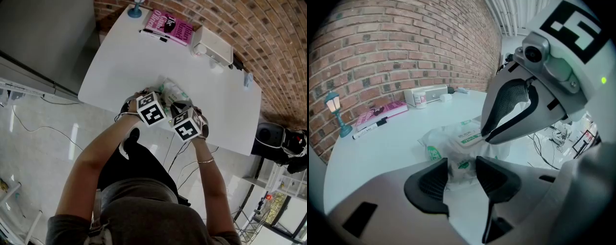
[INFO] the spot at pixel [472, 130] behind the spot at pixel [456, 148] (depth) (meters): 0.040
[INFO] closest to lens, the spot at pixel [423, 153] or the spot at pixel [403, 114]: spot at pixel [423, 153]
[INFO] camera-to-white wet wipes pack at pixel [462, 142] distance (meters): 0.119
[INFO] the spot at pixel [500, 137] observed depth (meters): 0.089
